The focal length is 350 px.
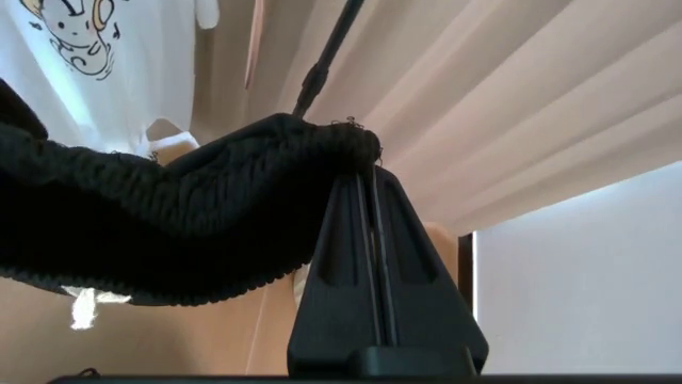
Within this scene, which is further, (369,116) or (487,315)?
(487,315)

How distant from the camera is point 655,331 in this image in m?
0.823

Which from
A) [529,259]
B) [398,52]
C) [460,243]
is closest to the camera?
[398,52]

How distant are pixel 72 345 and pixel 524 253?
145.2 cm

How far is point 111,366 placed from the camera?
96.3 cm

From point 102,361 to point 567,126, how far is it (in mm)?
1399

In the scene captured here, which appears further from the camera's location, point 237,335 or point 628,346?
point 237,335

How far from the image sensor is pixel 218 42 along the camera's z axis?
2.565 ft

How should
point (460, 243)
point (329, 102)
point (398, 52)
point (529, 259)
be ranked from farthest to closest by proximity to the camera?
point (460, 243)
point (529, 259)
point (329, 102)
point (398, 52)

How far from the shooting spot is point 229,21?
2.436ft

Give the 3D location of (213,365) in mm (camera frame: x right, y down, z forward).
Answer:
(-393, 538, 1073)

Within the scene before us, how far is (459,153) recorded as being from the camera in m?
1.062

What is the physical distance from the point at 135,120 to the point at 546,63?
3.079ft

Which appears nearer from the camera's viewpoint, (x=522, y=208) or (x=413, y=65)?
(x=413, y=65)

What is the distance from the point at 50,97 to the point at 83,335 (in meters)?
0.708

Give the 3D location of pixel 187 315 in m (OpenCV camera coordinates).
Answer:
(-0.483, 0.388, 1.090)

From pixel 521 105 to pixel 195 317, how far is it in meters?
1.122

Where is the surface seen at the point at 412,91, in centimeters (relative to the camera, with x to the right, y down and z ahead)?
(18.2, -25.2, 86.1)

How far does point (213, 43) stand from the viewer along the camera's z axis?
777mm

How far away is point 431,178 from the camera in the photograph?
1.229m

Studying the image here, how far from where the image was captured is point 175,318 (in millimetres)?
1080

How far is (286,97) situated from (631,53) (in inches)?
30.51

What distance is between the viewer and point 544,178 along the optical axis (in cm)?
109.9
